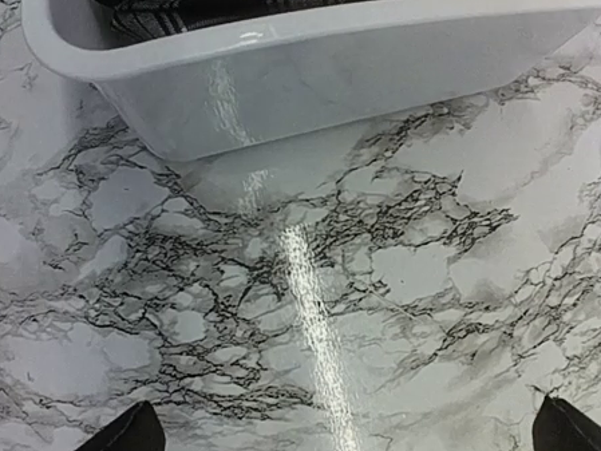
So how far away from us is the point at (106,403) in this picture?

About 10.4 in from the camera.

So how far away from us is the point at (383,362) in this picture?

About 11.5 in from the camera.

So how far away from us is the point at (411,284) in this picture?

About 12.0 in from the camera.

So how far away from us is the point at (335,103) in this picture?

About 10.1 in from the camera.

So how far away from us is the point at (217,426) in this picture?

About 10.7 in from the camera.

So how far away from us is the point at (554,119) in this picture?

About 13.9 in from the camera.

